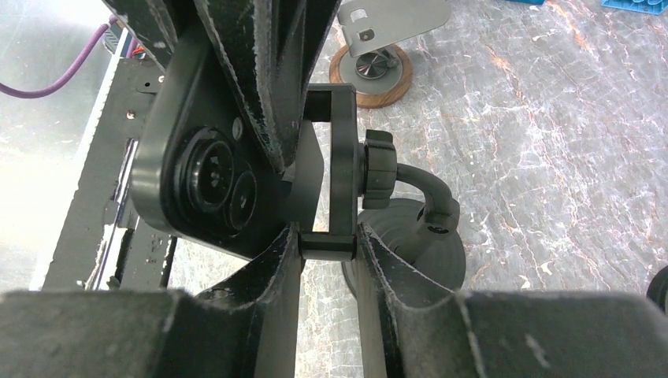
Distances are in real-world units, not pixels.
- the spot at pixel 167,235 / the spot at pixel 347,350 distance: 0.205 meters
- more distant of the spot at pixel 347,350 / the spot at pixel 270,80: The spot at pixel 347,350
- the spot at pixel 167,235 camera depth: 0.336 meters
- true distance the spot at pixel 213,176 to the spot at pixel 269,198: 0.041 meters
